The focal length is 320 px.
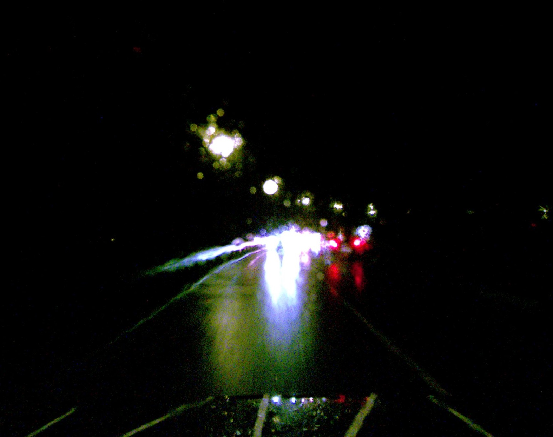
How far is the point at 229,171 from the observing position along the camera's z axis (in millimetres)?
20072

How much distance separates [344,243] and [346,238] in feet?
1.00

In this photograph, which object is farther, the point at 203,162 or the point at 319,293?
the point at 203,162

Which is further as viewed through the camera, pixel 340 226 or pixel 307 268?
pixel 340 226

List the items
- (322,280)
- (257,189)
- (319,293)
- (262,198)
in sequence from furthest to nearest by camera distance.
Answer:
(257,189)
(262,198)
(322,280)
(319,293)

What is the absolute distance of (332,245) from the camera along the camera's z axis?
52.9 feet

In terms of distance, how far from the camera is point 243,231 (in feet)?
191

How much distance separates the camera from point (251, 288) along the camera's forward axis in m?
9.34

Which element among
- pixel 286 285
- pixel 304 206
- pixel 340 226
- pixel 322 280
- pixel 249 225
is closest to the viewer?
pixel 286 285

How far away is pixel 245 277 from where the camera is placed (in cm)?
1145

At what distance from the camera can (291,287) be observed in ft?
30.8

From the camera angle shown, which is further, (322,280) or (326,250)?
(326,250)

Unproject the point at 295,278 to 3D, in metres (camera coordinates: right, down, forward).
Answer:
(0.67, 2.09, 11.16)

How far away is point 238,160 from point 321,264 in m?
8.38

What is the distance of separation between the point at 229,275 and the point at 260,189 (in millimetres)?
32226

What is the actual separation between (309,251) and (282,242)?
4.40 meters

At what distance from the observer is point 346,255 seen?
15893mm

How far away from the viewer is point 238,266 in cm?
1540

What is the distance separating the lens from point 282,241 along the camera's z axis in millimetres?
28042

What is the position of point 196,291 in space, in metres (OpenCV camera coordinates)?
(-2.30, 2.10, 9.05)

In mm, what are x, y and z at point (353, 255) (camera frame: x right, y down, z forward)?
(3793, 1834, 15905)

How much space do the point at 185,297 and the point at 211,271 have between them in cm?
512

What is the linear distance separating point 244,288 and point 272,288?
2.69 ft
